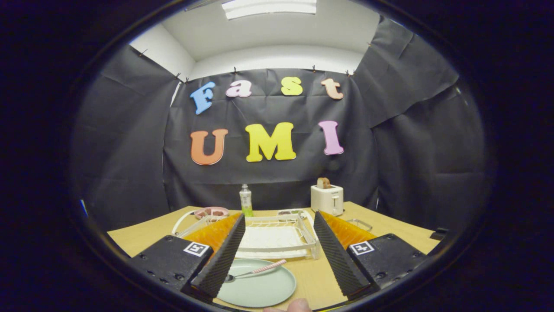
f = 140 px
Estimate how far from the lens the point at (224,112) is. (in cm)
102.9
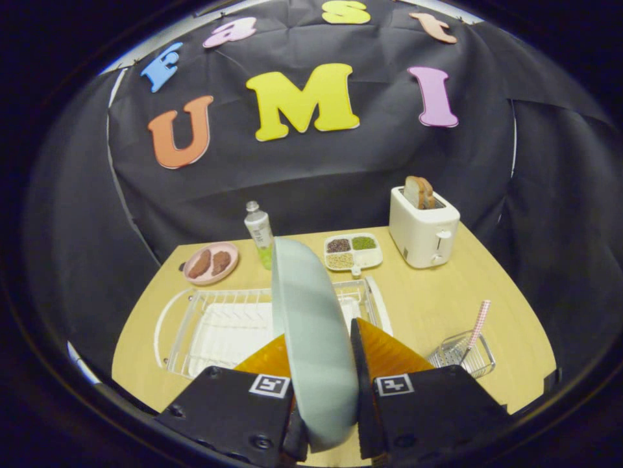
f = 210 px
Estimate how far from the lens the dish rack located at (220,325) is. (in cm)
42.8
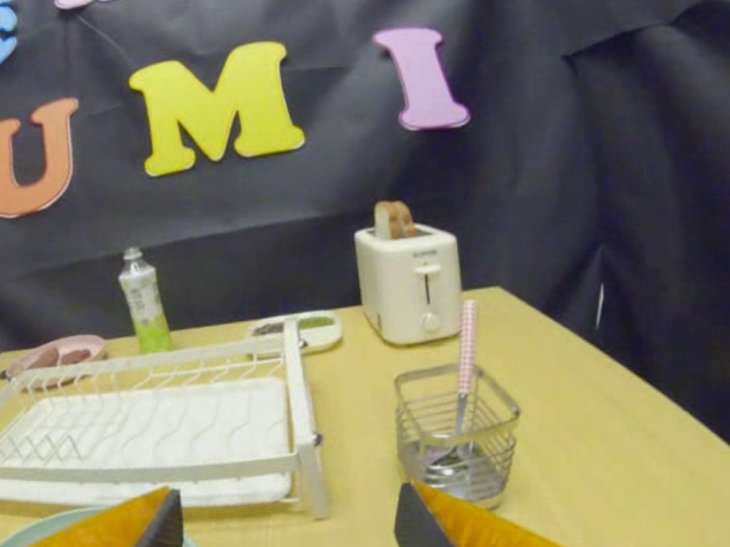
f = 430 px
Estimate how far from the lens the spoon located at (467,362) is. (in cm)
33.0
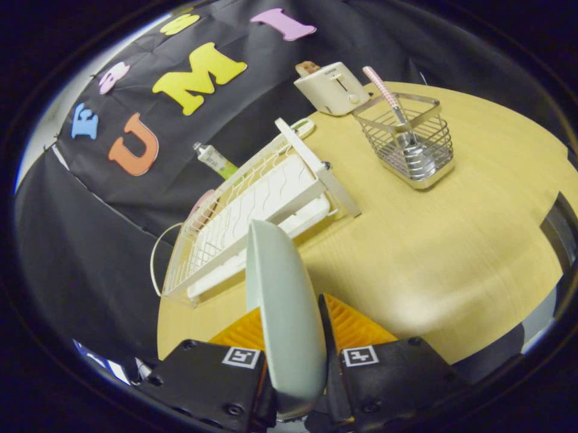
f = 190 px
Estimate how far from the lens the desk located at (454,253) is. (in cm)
12.9
